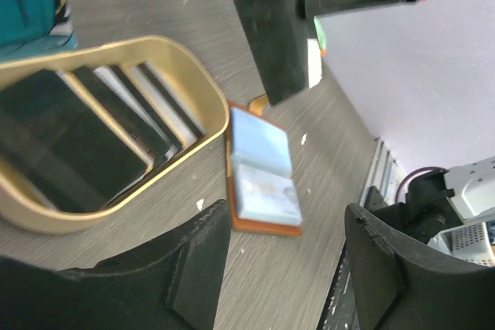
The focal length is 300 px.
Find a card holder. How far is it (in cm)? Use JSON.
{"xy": [62, 144], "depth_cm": 18.7}
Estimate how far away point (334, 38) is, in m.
0.68
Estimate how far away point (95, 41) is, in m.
0.27
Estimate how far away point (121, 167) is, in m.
0.20
